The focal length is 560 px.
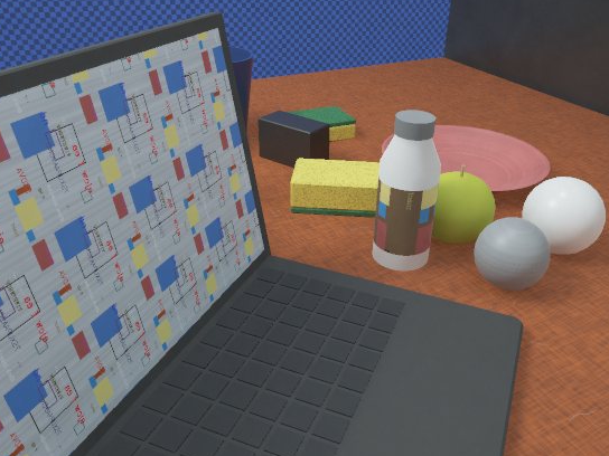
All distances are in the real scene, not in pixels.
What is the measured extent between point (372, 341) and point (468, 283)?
120 millimetres

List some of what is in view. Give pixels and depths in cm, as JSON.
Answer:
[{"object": "laptop", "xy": [160, 342], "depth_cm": 33.8}, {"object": "ball", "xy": [565, 214], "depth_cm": 43.6}, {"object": "block", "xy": [292, 138], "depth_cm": 60.6}]

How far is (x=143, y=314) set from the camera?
32.3cm

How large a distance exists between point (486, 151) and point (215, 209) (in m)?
0.40

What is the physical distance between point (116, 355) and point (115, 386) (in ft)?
0.05

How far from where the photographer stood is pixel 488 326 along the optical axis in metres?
0.38

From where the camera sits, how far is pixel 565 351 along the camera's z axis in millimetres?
371

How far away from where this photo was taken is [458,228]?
458mm

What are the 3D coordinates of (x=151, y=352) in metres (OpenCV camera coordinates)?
(-0.088, 0.072, 0.331)

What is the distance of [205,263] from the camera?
14.68 inches

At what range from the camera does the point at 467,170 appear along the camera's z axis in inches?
24.24

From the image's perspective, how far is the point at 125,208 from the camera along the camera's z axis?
305 millimetres

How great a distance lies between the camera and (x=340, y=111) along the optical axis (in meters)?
0.72

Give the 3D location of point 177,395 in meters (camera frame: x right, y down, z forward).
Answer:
(-0.072, 0.096, 0.324)
